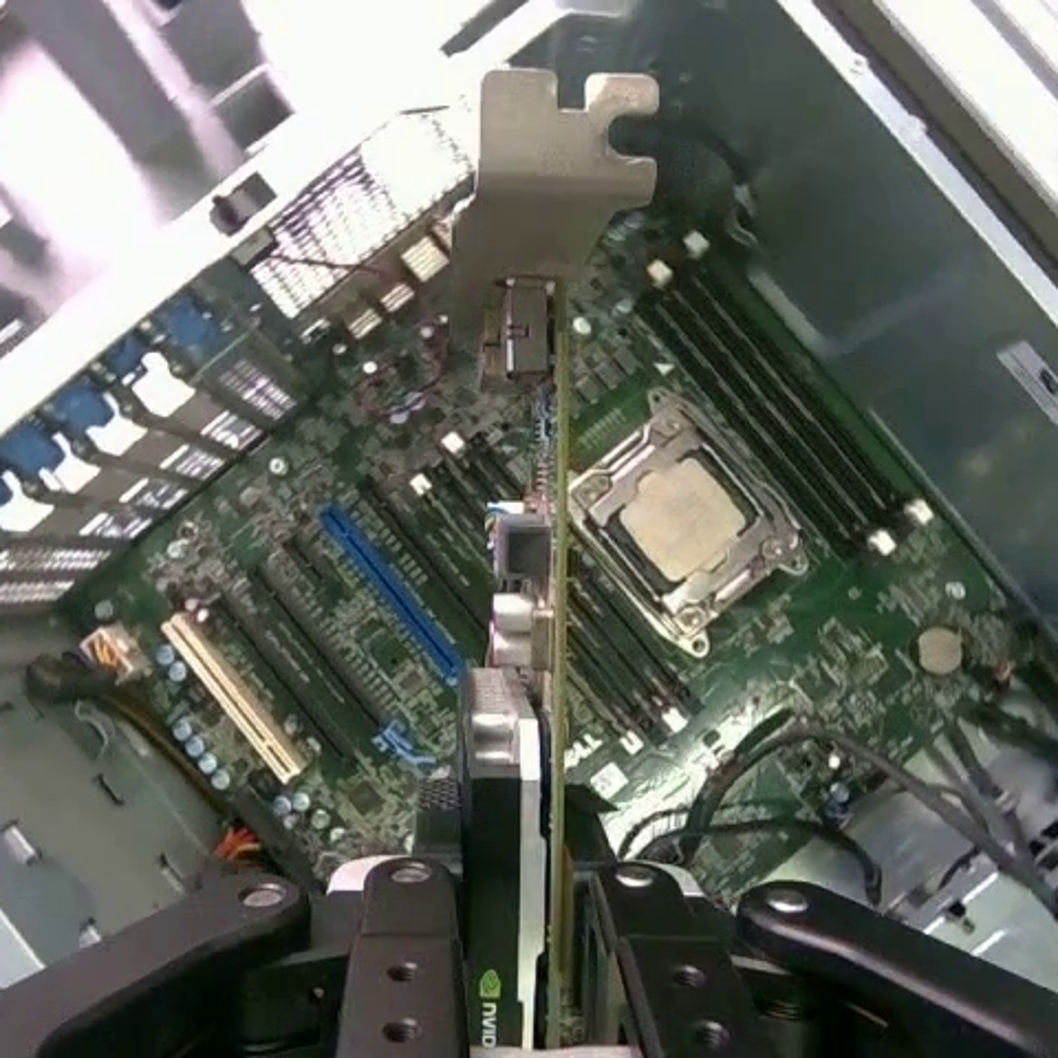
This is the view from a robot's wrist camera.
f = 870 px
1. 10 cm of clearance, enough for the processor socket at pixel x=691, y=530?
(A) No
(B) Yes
B
